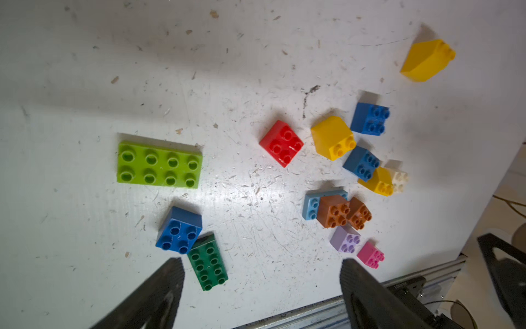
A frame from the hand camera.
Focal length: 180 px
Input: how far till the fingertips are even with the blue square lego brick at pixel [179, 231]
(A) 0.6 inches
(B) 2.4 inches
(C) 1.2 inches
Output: B
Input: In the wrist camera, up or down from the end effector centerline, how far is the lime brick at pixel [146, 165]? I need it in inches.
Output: 0.8 inches up
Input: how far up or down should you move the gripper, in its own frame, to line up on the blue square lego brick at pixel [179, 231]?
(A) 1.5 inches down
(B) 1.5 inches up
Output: A
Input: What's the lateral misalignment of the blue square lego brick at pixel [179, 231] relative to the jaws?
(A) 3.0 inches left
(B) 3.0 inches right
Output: A
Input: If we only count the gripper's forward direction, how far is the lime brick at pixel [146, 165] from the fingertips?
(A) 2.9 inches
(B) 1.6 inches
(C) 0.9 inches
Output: A
